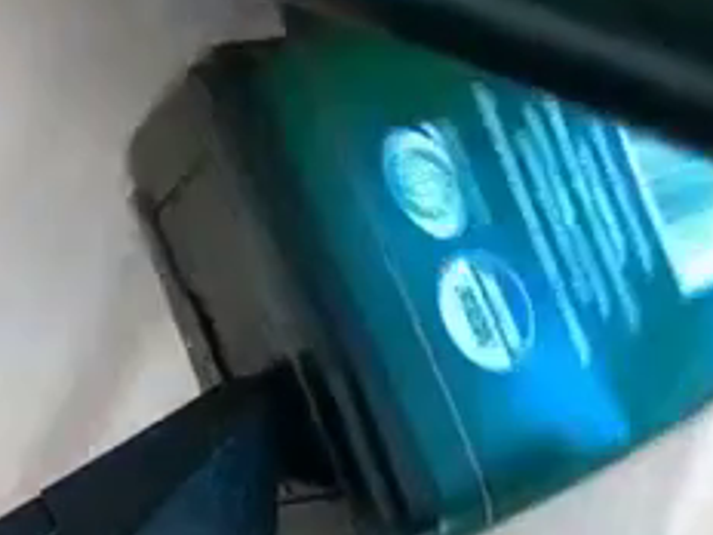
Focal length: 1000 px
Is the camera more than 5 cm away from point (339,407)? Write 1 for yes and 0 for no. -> 1
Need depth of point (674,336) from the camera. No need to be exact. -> 10 cm
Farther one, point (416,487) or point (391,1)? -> point (416,487)
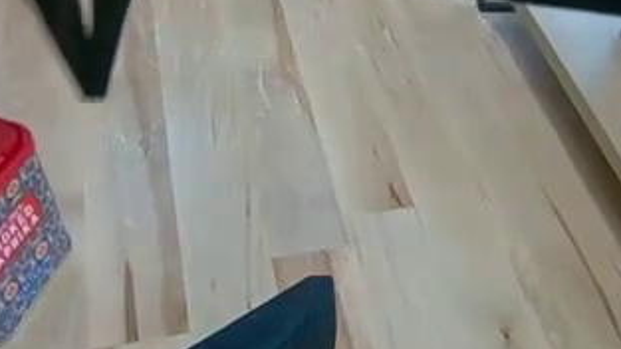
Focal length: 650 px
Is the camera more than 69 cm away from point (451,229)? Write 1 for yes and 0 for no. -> 0
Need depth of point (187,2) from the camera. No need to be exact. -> 48 cm
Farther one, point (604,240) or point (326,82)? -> point (326,82)
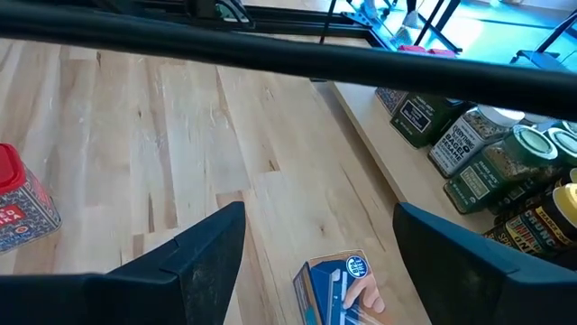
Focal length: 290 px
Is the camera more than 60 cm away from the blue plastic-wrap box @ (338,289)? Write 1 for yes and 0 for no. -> 0
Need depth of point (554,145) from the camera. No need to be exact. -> 29 cm
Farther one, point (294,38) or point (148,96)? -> point (294,38)
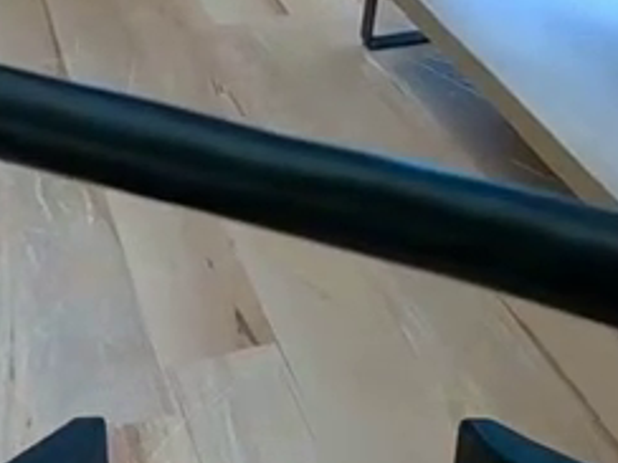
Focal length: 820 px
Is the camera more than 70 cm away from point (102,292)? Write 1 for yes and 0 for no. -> 0
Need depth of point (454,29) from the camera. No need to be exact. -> 38 cm
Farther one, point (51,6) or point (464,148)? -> point (51,6)
